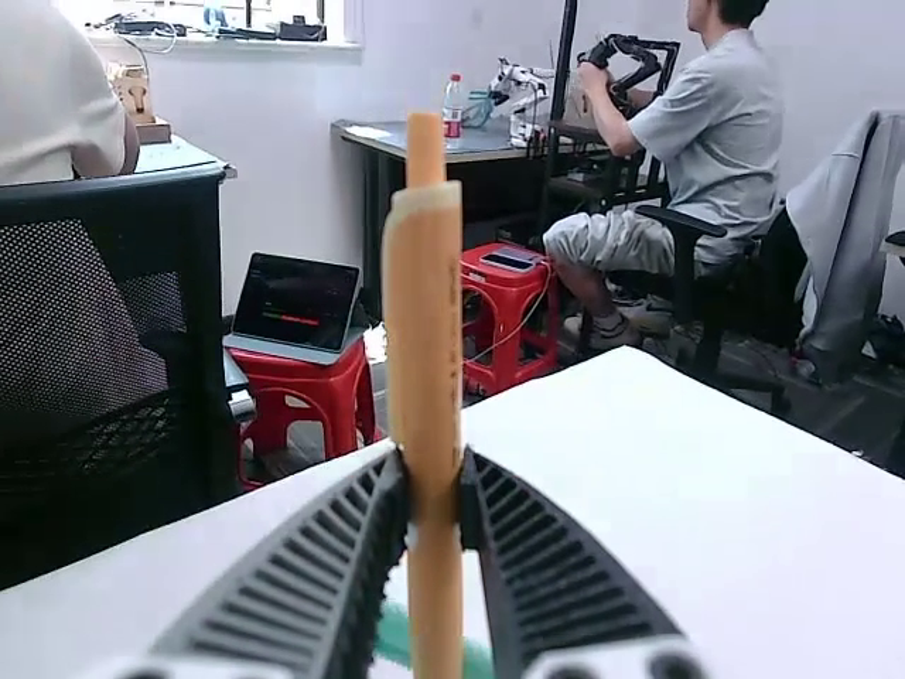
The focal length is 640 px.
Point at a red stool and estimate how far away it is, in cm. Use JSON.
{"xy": [511, 293], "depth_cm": 191.2}
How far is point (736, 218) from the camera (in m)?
1.681
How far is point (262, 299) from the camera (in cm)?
147.5
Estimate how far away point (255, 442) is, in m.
1.636
